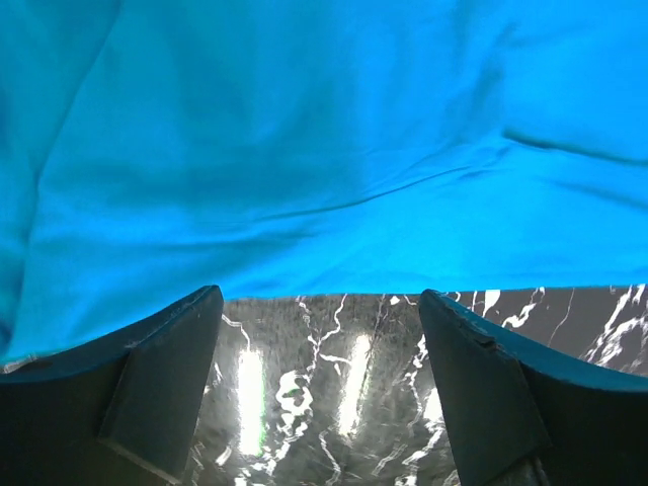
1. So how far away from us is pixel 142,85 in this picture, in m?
0.164 metres.
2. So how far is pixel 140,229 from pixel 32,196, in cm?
4.5 centimetres.
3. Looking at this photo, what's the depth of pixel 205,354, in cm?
13.1 centimetres.
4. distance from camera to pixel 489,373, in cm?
8.8 centimetres.
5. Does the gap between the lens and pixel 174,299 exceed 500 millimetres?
No.
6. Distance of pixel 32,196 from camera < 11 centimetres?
No.
